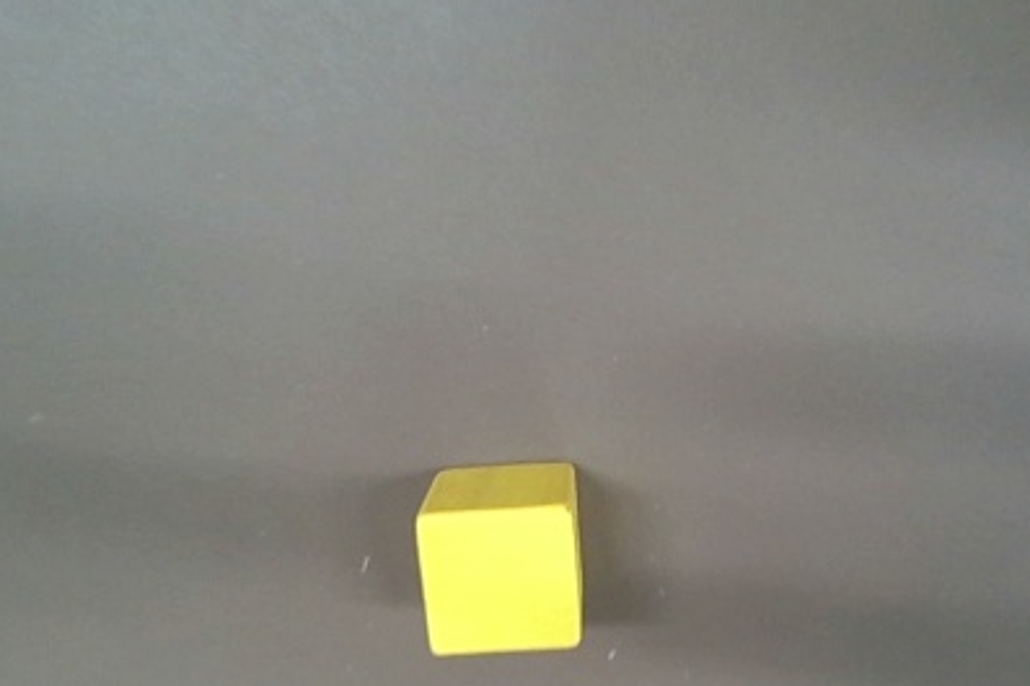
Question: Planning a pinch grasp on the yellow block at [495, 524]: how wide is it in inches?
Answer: 2.0 in

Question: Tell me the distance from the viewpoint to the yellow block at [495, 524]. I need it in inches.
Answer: 12.4 in

